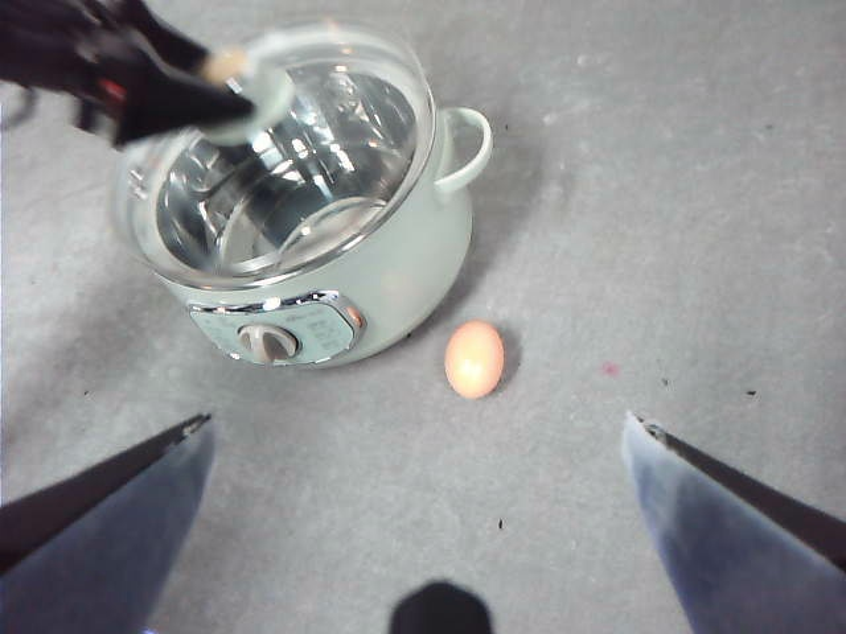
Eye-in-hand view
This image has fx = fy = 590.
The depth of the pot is 16 inches.
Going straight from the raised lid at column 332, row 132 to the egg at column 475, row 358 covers 9 inches.
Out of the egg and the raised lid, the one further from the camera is the raised lid.
